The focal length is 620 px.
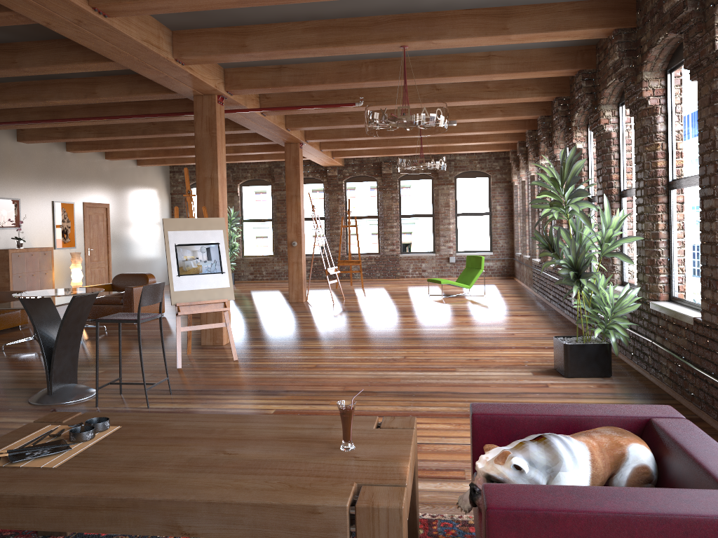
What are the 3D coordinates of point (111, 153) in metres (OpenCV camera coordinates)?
(-5.58, -1.95, 14.02)

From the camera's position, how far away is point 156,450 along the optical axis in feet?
7.95

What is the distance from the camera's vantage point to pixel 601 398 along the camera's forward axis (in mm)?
4898

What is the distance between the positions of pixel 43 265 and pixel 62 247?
4.08 ft

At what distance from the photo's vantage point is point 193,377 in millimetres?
6010

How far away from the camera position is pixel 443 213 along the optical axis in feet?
53.8

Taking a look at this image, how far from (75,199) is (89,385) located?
8.15 m

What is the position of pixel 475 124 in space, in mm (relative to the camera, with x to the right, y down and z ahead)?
(2145, -2146, 11481)

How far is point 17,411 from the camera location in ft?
16.4

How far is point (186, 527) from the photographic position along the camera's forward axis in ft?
6.44

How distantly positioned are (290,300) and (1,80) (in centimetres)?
615

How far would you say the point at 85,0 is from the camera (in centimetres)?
462

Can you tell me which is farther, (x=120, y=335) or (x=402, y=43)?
(x=402, y=43)

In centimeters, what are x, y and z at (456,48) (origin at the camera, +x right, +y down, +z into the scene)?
(110, -215, 698)

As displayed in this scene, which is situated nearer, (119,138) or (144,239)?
(119,138)

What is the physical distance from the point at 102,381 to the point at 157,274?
35.8ft

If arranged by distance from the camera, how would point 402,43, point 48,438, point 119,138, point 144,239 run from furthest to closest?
1. point 144,239
2. point 119,138
3. point 402,43
4. point 48,438

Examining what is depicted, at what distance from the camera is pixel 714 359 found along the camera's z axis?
4178 mm

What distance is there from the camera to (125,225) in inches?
586

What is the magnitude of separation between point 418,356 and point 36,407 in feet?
12.0

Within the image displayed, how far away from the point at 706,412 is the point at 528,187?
33.4 feet

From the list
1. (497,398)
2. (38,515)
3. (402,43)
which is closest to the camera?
(38,515)

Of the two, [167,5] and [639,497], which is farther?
[167,5]
